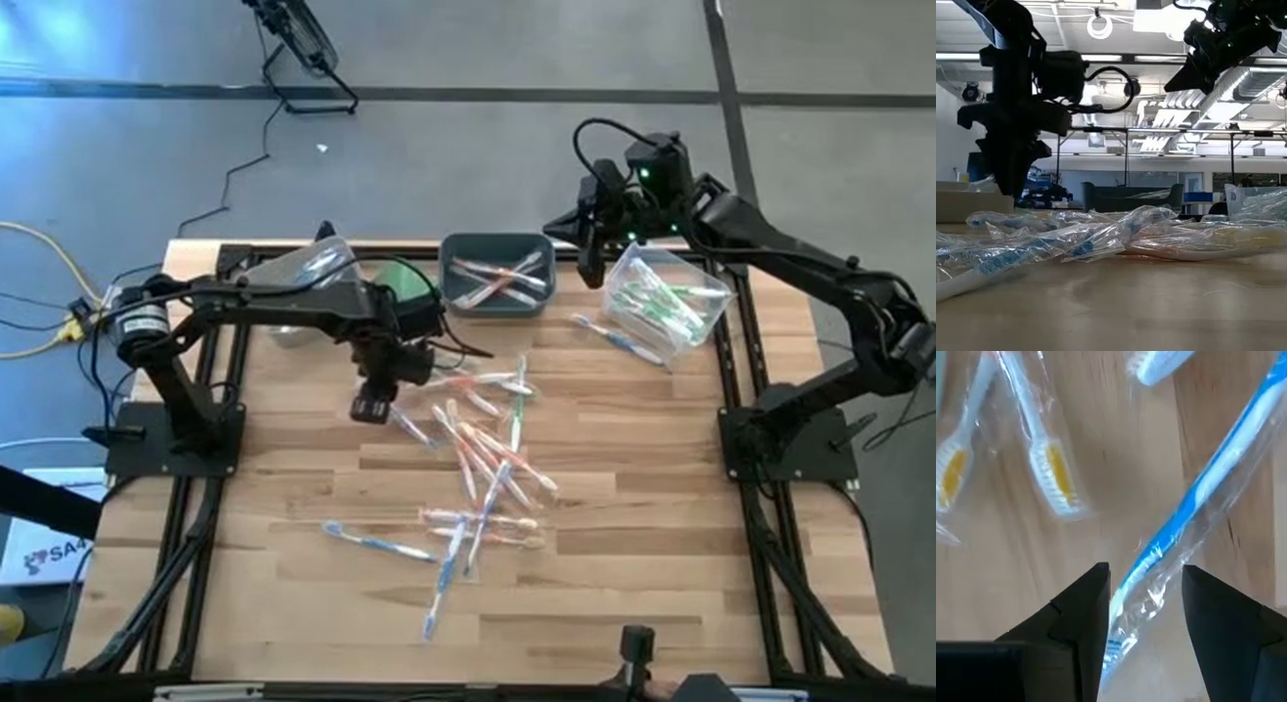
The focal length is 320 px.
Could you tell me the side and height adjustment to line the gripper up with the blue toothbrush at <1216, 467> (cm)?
3.4 cm to the right, 3.2 cm up

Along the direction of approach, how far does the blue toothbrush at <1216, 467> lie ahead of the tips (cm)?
~4.9 cm

